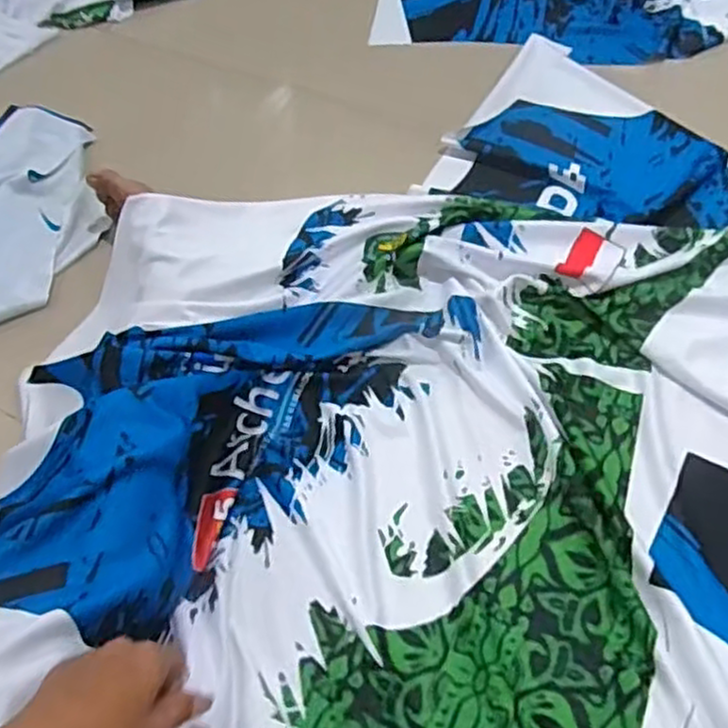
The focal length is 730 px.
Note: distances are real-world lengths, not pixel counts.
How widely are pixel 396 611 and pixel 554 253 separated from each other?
1.400 ft

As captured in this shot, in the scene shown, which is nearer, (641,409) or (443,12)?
(641,409)

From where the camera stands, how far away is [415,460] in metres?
0.689

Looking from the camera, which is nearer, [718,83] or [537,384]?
[537,384]

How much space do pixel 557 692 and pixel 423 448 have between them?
226 millimetres

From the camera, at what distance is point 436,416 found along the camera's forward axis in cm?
71.5

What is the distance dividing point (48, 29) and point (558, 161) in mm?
942

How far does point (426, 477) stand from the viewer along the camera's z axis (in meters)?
0.679

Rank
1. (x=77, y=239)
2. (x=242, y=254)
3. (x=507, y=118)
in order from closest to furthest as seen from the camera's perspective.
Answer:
(x=242, y=254) < (x=77, y=239) < (x=507, y=118)

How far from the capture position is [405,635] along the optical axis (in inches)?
23.71

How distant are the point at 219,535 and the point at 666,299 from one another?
1.684ft

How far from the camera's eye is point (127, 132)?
4.840 feet

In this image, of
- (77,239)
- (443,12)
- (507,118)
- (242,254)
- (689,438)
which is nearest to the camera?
(689,438)

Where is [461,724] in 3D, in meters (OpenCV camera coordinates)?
(0.072, 0.268, 0.565)

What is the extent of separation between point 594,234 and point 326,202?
1.033 ft

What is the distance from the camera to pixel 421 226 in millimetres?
838

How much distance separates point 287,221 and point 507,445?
14.34 inches

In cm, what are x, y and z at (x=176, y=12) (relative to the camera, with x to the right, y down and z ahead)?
(-39.8, -74.7, 148.4)

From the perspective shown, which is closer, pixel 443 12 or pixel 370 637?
pixel 370 637

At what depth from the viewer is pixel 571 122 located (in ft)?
3.347

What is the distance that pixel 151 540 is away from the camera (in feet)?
1.976

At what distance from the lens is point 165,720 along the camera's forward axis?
456 millimetres

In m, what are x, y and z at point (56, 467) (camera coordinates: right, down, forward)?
(-0.265, 0.089, 0.619)
